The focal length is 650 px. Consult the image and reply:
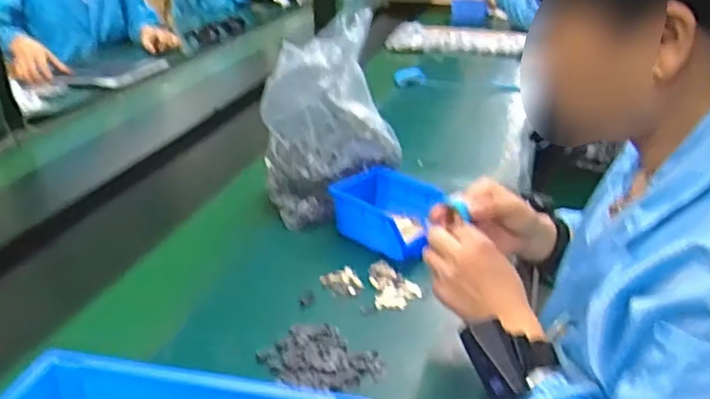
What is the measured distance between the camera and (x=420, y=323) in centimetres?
75.1

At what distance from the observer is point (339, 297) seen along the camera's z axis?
79.3 centimetres

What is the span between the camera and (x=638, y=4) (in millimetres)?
440

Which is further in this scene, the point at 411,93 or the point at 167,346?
the point at 411,93

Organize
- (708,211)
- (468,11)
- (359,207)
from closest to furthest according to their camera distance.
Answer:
(708,211) → (359,207) → (468,11)

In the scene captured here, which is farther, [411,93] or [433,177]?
[411,93]

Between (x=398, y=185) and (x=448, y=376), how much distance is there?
1.117 ft

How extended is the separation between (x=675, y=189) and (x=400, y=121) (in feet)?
4.279

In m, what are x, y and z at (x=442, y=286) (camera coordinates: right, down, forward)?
(0.082, 0.082, 0.602)

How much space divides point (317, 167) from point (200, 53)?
1406mm

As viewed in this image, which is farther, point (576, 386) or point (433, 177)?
point (433, 177)

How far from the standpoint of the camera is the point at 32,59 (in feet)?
5.619

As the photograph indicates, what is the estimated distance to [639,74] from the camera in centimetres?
46.0

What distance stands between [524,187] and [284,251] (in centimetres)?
47.3

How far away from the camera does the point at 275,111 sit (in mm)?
1009

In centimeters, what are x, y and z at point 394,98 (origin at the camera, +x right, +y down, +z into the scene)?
(10.8, -27.3, 174.3)

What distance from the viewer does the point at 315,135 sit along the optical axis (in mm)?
952

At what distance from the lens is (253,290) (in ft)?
2.665

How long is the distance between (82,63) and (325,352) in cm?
158.4

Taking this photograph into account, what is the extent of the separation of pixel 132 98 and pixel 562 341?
1.400m

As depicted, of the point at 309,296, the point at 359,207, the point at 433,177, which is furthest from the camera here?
the point at 433,177

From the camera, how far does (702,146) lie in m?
0.472

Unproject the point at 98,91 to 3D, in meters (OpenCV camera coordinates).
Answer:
(-0.641, -0.270, 1.658)
